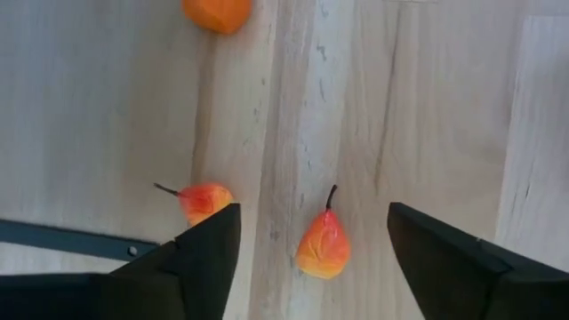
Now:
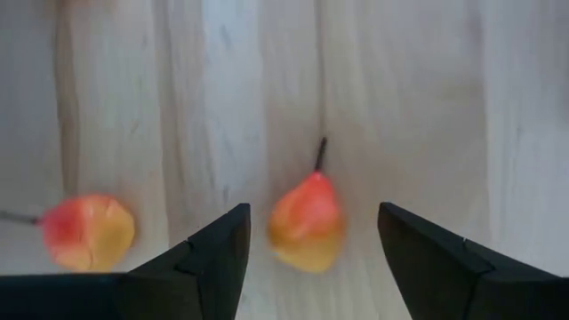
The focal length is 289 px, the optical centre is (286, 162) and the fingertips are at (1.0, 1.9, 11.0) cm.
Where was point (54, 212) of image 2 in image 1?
[194, 191]
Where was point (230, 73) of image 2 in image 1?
[320, 114]
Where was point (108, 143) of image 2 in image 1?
[226, 149]
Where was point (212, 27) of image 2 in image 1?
[313, 80]
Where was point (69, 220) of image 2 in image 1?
[205, 198]
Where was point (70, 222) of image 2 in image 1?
[206, 200]
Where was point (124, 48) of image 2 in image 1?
[248, 85]
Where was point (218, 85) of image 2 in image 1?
[309, 122]
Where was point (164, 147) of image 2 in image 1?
[264, 158]
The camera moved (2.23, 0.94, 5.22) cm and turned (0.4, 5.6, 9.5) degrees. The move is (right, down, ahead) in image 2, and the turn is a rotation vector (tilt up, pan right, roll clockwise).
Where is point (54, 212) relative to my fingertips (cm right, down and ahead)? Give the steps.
Match in image 1: (194, 191)
Lens distortion: small
Corrected for the turn = (194, 191) rotated by (-0.4, -5.6, -9.5) degrees = (168, 212)
Parallax in x = 168 - 54 = 114 px
Pixels from centre = 168 - 286 = -118 px
Depth = (focal length × move right - pixels from centre × move ahead) / parallax = (289 × 2.23 - (-118) × 5.22) / 114 = (644.47 - (-615.96)) / 114 = 1260.43 / 114 = 11.1 cm
Right of the camera ≈ -9.1 cm
Down from the camera ≈ 1.9 cm
From the fingertips = (right, down, depth) - fingertips = (-9.1, 1.9, 11.1) - (1.0, 1.9, 11.0) = (-10.1, 0.0, 0.1) cm
Would the fingertips close on that exact spot? no
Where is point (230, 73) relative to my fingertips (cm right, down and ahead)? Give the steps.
Match in image 1: (320, 114)
Lens distortion: small
Corrected for the turn = (320, 114) rotated by (-0.4, -5.6, -9.5) degrees = (284, 114)
Parallax in x = 284 - 230 = 54 px
Pixels from centre = 284 - 286 = -2 px
Depth = (focal length × move right - pixels from centre × move ahead) / parallax = (289 × 2.23 - (-2) × 5.22) / 54 = (644.47 - (-10.44)) / 54 = 654.91 / 54 = 12.1 cm
Right of the camera = (x - centre x) × depth / focal length = (230 - 286) × 12.1 / 289 = -2.3 cm
Down from the camera = (y - centre y) × depth / focal length = (73 - 162) × 12.1 / 289 = -3.7 cm
From the fingertips = (right, down, depth) - fingertips = (-2.3, -3.7, 12.1) - (1.0, 1.9, 11.0) = (-3.3, -5.6, 1.1) cm
Would the fingertips close on that exact spot? no
